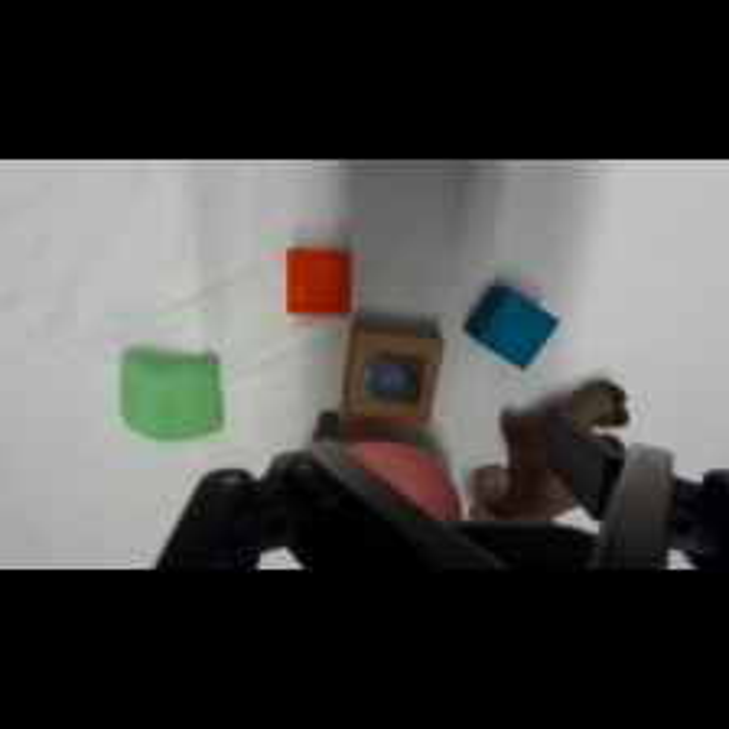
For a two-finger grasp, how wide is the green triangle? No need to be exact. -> around 97 millimeters
